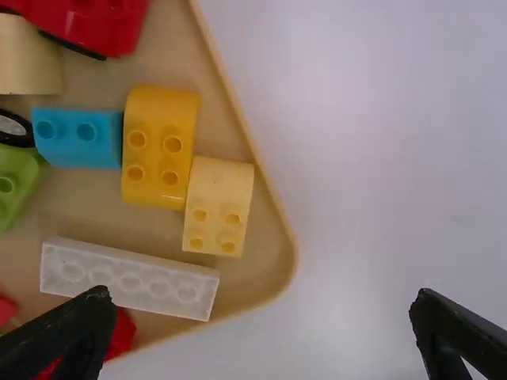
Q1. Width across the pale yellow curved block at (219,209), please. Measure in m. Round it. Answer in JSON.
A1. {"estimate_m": 0.03}

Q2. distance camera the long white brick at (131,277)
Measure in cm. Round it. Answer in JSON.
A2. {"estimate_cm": 17}

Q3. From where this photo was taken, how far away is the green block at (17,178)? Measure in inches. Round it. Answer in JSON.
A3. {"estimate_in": 6}

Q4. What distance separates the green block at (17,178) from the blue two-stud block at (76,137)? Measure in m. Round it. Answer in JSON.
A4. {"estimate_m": 0.04}

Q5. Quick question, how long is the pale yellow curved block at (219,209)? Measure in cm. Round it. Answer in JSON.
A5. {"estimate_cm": 5}

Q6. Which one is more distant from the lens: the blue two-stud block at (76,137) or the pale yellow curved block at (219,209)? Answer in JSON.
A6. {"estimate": "pale yellow curved block"}

